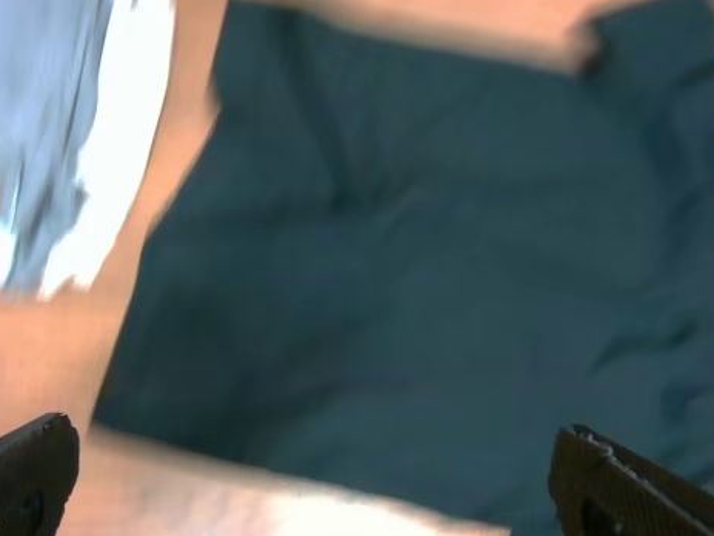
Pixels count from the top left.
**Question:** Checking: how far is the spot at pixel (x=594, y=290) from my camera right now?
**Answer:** 19.3 in.

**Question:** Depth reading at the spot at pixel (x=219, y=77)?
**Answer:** 17.9 in.

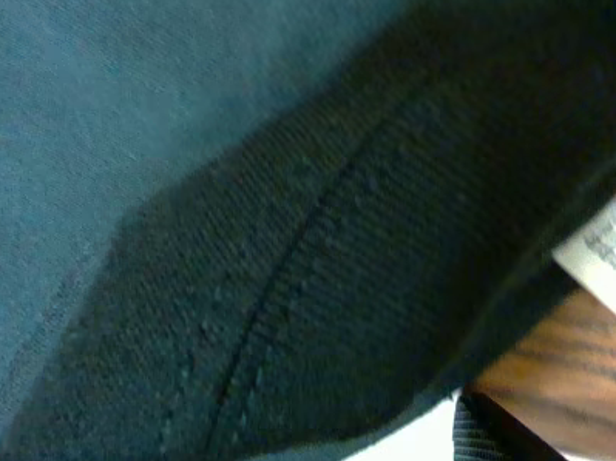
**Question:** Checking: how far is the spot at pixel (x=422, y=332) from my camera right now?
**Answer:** 3.3 in.

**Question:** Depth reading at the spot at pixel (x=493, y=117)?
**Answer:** 3.0 in.

